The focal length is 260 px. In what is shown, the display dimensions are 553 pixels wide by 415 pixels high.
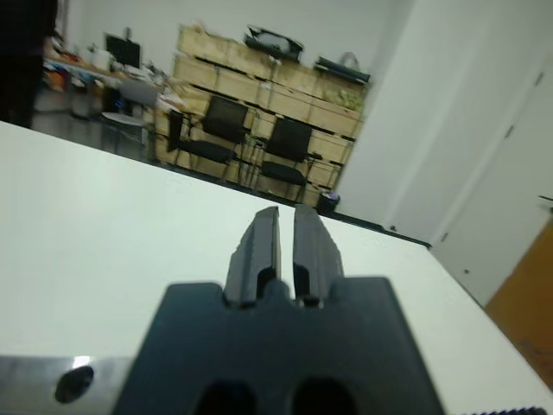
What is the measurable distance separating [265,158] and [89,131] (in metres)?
1.779

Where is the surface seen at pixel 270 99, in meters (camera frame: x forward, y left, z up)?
(2.379, 0.142, 1.131)

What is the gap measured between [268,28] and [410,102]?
5.124ft

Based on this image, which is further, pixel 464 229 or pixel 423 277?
pixel 464 229

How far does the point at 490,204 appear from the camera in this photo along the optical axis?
6.778 feet

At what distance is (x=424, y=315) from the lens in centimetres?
42.0

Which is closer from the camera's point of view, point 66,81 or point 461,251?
point 461,251

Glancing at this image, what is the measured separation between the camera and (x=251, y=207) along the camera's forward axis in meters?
0.592

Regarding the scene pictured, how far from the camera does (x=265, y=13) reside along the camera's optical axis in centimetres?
246.7

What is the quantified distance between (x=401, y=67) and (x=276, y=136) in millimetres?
1157

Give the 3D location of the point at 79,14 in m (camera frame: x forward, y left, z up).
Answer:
(2.669, 2.236, 2.259)

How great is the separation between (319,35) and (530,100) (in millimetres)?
1894

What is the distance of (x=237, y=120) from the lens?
2.372m

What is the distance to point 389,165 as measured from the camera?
2359 millimetres

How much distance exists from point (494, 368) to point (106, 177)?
0.728 m

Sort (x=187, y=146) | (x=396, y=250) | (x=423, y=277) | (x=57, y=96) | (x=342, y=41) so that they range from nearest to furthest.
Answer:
(x=423, y=277) < (x=396, y=250) < (x=187, y=146) < (x=342, y=41) < (x=57, y=96)

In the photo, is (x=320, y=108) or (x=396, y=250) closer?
(x=396, y=250)

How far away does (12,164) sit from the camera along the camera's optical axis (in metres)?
0.437

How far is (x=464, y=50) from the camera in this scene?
1996mm

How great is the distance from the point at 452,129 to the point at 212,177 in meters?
2.205

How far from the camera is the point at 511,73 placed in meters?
2.005

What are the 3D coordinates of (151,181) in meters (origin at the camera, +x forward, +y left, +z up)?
(0.554, 0.289, 0.088)

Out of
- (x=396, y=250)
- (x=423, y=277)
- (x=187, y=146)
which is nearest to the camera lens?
(x=423, y=277)
